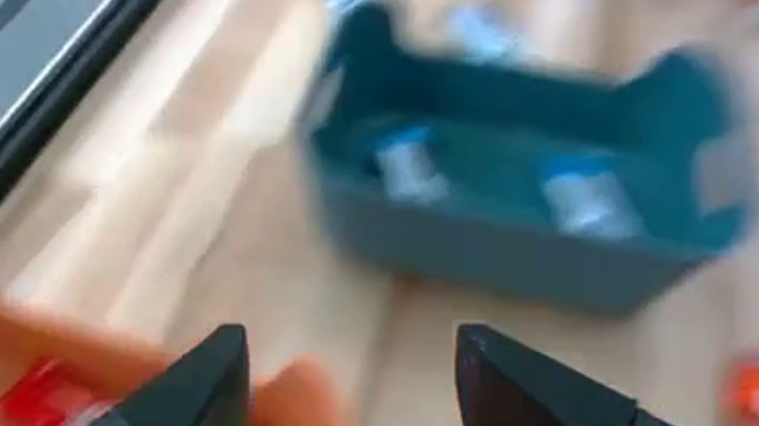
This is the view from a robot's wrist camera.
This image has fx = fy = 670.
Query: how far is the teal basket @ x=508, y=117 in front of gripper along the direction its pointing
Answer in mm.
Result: 300 millimetres ahead.
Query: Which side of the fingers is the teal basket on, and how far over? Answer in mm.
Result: 117 millimetres right, more or less.
